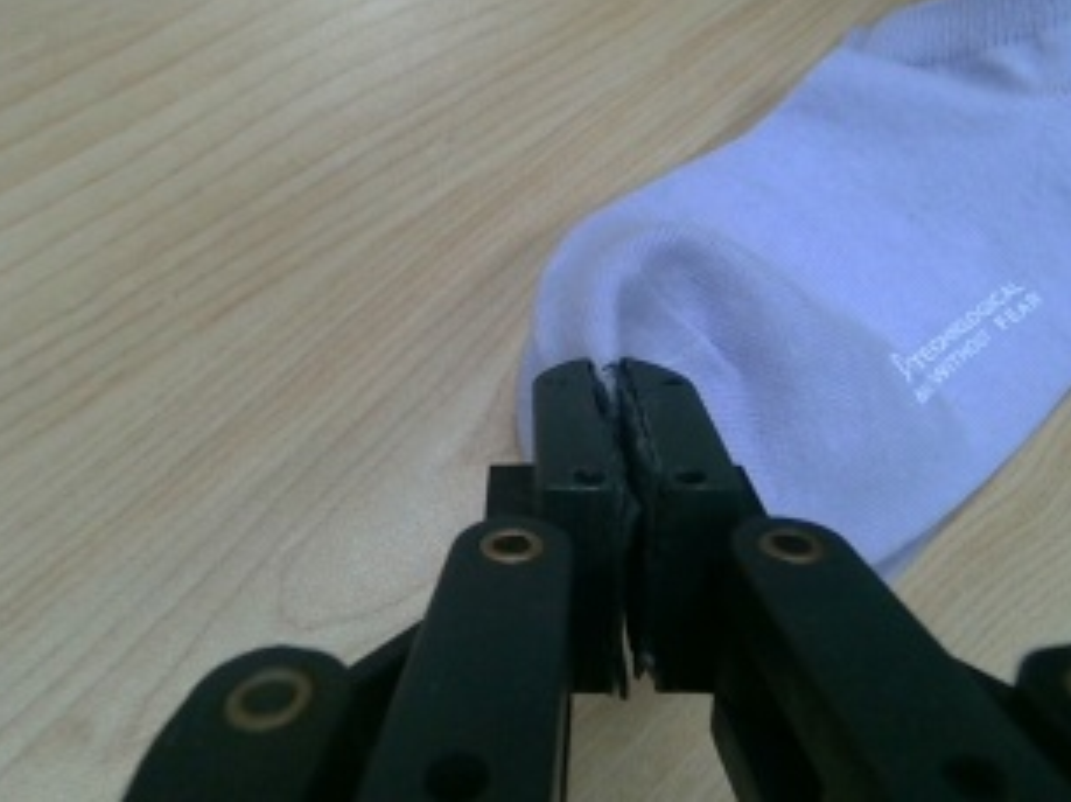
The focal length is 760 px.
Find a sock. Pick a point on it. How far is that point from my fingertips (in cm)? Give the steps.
Where the fingertips would meet: at (593, 432), depth ~ 11.4 cm
Sock: at (887, 267), depth ~ 15.3 cm
Ahead = object depth - fingertip depth = 15.3 - 11.4 = 3.9 cm
Right of the fingertips ~ 6.3 cm
Down from the fingertips ~ -3.1 cm
Total distance = sqrt(ahead**2 + right**2 + down**2) = sqrt(3.9**2 + 6.3**2 + (-3.1)**2) = 8.0 cm
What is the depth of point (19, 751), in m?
0.119
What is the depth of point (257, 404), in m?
0.145
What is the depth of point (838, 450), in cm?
11.7
